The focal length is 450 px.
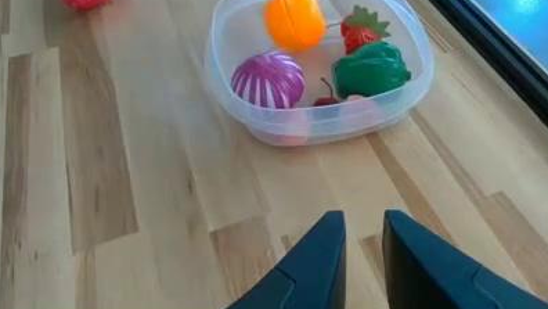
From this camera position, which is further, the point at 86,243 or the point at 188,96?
the point at 188,96

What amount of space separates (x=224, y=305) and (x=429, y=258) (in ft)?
0.740

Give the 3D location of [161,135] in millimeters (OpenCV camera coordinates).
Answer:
(-88, -15, 371)

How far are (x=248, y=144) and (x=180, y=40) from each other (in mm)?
149

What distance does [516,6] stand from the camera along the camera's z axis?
1.884 metres

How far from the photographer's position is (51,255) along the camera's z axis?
31.5 centimetres

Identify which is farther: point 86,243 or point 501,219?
point 86,243

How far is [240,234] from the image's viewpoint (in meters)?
0.309

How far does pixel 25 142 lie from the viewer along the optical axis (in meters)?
0.380

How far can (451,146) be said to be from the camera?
335 millimetres

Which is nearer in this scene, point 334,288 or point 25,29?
point 334,288

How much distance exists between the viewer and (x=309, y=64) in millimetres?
399

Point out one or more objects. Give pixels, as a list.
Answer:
- clear tupperware [318,54]

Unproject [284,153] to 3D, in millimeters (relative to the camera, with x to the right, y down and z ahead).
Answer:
(9, -1, 348)

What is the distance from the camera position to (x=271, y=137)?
346mm

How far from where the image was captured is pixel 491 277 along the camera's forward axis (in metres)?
0.068

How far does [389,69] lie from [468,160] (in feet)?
0.296

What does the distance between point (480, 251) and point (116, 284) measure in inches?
9.23
